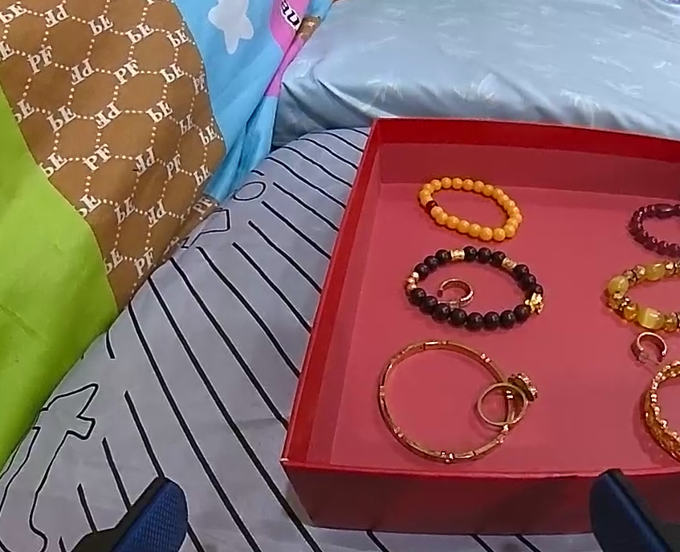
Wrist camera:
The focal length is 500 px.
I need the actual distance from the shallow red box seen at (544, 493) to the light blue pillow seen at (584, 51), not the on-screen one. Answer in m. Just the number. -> 0.516
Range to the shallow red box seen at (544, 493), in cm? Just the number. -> 12.1
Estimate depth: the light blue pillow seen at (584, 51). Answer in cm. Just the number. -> 46.6
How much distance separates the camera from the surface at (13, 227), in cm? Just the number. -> 22.7
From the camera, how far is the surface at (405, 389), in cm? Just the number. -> 20.2
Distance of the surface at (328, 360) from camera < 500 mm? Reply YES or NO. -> YES
